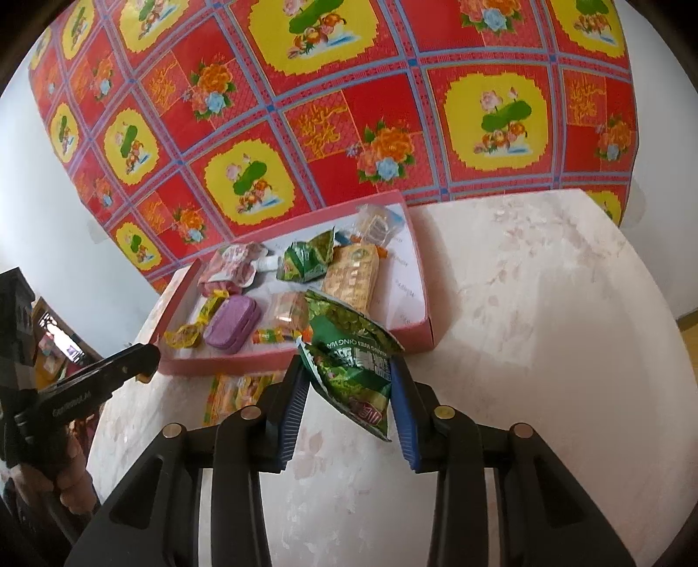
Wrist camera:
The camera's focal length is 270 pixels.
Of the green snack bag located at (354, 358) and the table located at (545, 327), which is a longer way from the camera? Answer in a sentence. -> The farther one is the table.
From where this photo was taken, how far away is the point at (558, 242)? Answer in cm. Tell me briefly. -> Estimated at 17.5 cm.
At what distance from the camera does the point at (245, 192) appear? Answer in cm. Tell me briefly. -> About 30.0 cm.
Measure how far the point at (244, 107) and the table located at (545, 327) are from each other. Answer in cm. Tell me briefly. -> Approximately 33.3 cm.
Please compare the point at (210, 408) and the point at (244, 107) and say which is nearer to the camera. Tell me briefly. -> The point at (210, 408), by the look of it.
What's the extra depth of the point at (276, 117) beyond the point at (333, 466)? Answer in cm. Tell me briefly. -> 9.6 cm, approximately.
